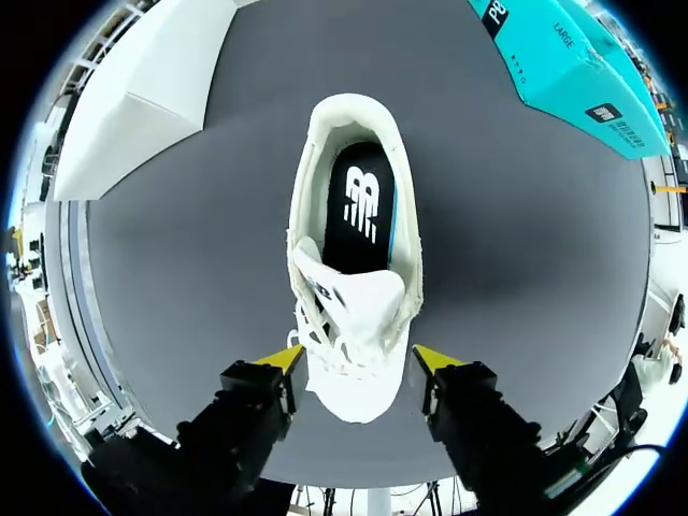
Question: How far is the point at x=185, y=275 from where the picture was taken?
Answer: The depth is 9.1 inches.

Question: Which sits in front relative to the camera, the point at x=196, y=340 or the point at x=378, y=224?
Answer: That would be the point at x=378, y=224.

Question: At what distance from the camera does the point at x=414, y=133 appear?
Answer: Looks like 7.8 inches.

